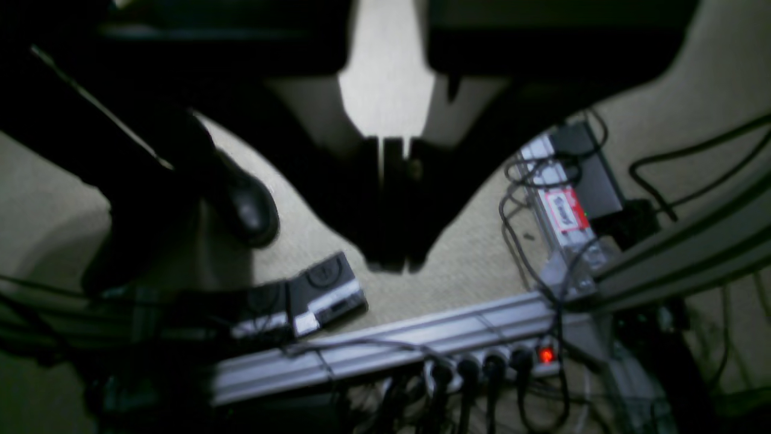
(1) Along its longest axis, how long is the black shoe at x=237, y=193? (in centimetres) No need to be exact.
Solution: It measures roughly 19 cm.
